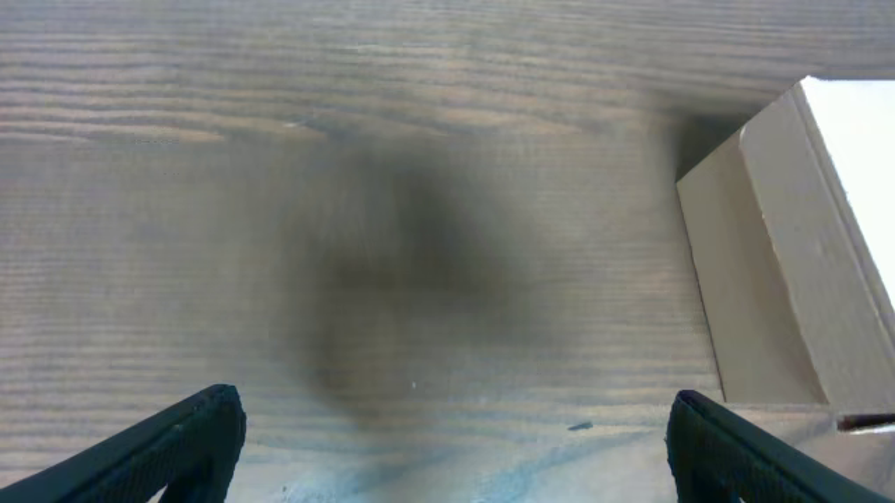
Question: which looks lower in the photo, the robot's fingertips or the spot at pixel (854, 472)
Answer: the spot at pixel (854, 472)

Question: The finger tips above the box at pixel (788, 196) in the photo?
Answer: no

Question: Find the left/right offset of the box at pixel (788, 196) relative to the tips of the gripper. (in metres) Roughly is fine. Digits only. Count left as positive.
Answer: -0.15

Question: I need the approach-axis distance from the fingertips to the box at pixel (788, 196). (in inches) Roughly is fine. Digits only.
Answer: 5

